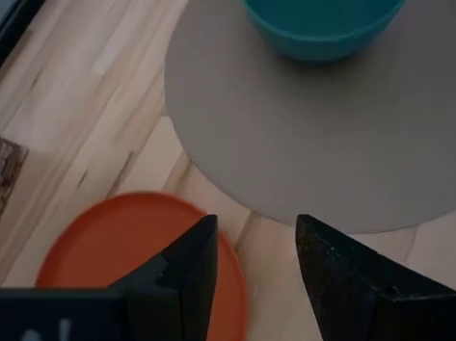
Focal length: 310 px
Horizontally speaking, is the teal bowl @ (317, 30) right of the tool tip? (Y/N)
Y
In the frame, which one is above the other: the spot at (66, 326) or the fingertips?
In the frame, the fingertips are above the spot at (66, 326).
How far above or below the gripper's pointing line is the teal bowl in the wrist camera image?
8.9 centimetres up in the tool frame.
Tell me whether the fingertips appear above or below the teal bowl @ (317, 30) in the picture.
In the picture, the fingertips are below the teal bowl @ (317, 30).
